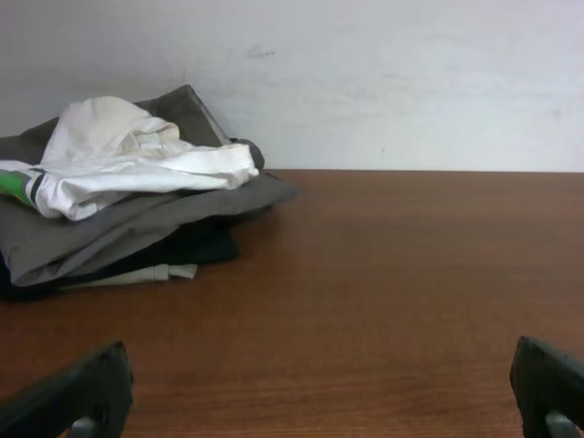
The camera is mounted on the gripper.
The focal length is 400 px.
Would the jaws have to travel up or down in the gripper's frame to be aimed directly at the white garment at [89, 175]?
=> down
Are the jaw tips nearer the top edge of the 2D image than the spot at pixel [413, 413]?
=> yes
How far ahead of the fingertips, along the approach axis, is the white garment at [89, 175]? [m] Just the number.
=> 0.233
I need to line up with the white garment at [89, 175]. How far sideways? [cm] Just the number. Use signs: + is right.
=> -19.3
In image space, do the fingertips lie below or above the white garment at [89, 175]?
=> below
